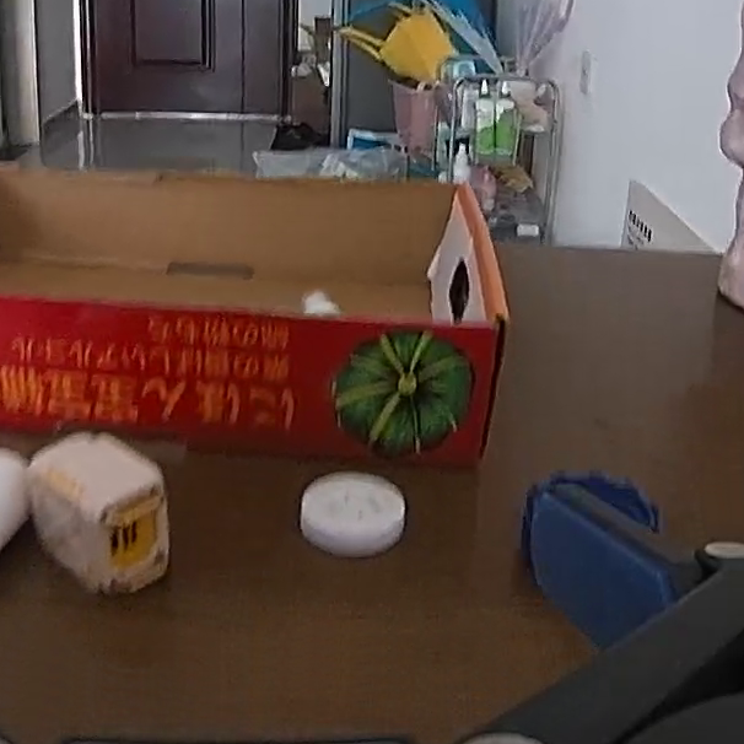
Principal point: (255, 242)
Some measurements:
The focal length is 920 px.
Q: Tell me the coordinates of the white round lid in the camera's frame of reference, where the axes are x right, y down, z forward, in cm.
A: 4.3, 9.2, 34.1
